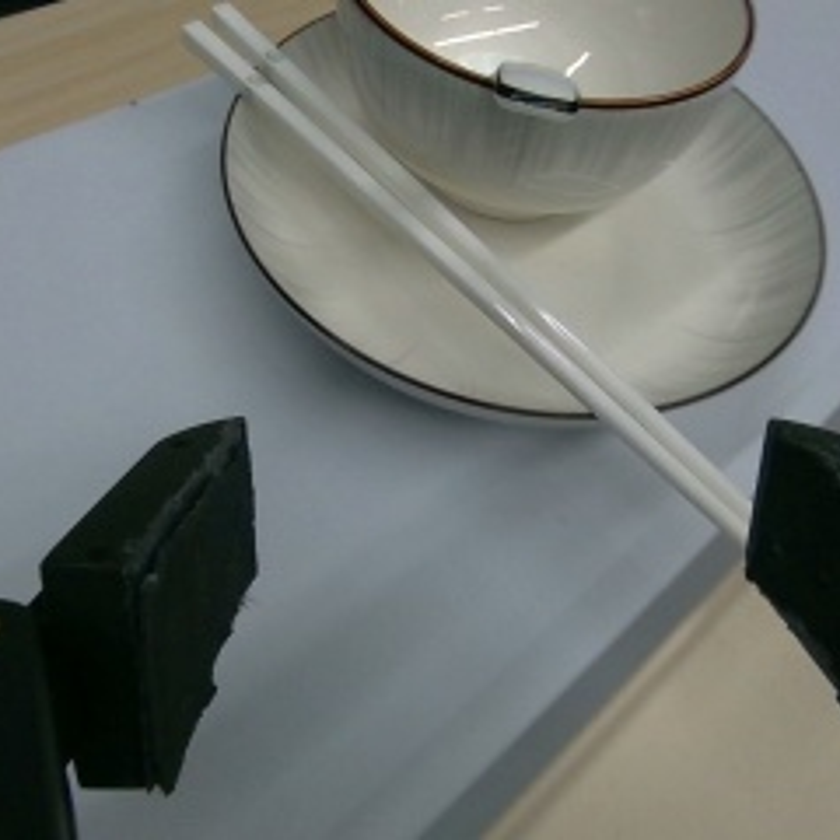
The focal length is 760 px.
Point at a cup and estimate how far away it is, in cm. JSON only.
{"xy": [575, 127], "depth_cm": 18.0}
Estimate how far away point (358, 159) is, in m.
0.224
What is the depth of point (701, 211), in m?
0.256
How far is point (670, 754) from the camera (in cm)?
17.1
